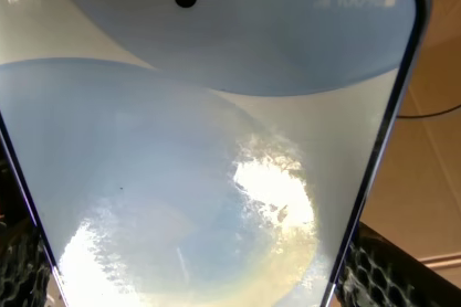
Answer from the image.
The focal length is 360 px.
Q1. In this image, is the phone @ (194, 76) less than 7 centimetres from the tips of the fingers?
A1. yes

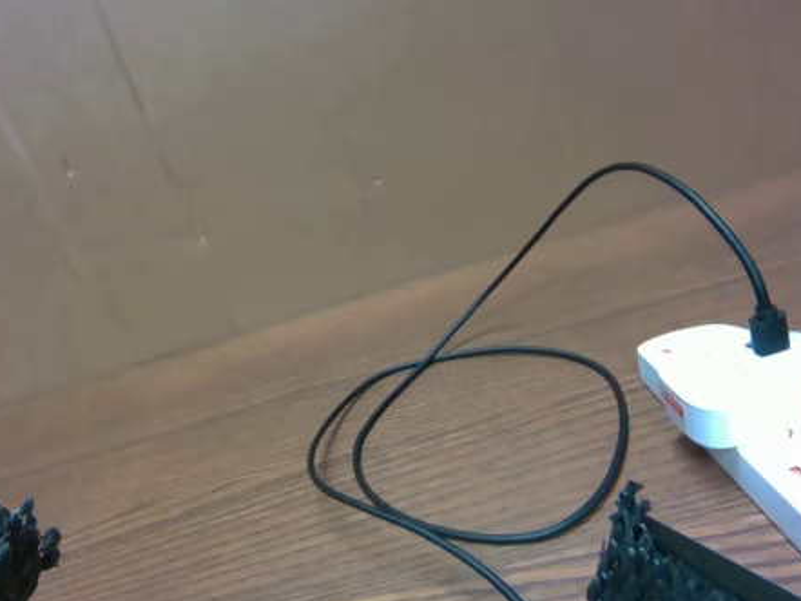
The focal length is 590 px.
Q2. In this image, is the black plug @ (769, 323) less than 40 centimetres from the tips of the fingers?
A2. yes

